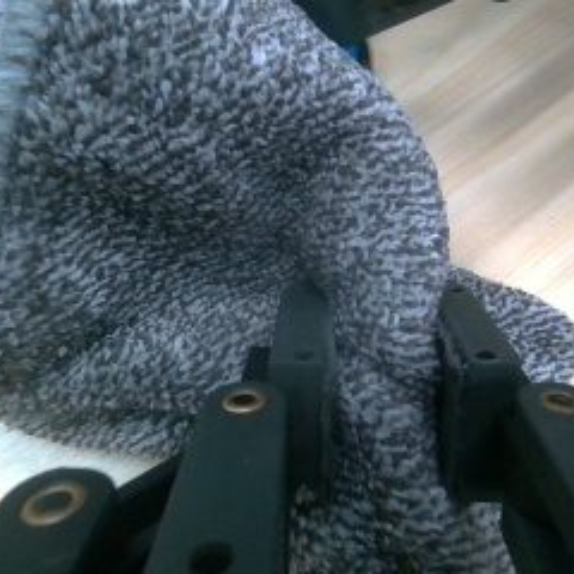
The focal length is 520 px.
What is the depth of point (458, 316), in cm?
8.2
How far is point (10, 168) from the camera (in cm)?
7.5
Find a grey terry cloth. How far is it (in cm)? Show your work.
Position in the image: (187, 163)
Endpoints: (161, 452), (357, 66)
Size in pixels = √((357 - 161)² + (452 - 66)²) = 433 px
Physical size ≈ 7.4 cm
Distance from the camera = focal length × physical size / size in pixels = 520 × 7.4 / 433 = 8.9 cm
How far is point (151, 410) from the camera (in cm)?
9.2
